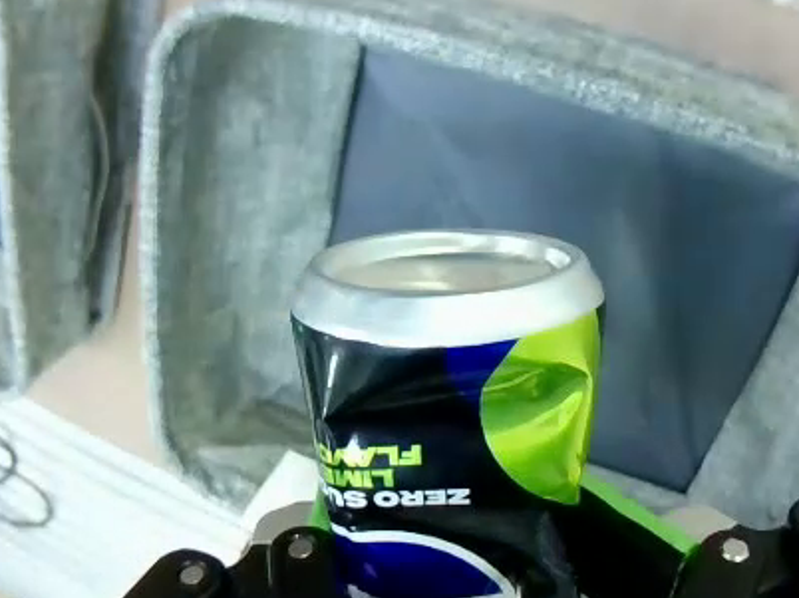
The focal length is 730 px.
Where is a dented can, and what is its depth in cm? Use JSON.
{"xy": [446, 344], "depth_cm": 10.4}
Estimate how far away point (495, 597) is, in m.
0.112
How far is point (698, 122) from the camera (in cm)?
18.4
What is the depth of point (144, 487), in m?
0.641
